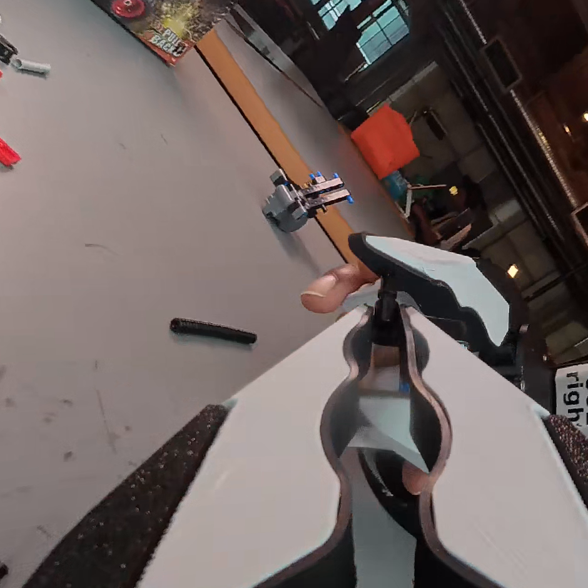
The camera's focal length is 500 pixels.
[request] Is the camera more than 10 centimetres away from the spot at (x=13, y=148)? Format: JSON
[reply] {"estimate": true}
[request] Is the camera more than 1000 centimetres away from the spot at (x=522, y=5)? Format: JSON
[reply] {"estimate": false}
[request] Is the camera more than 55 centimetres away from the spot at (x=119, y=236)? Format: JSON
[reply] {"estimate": false}
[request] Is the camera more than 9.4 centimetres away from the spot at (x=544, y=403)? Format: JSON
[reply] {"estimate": true}
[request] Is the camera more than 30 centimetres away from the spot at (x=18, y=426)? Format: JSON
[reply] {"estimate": false}
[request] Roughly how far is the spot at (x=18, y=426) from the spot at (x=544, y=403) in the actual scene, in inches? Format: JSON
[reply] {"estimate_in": 8.5}
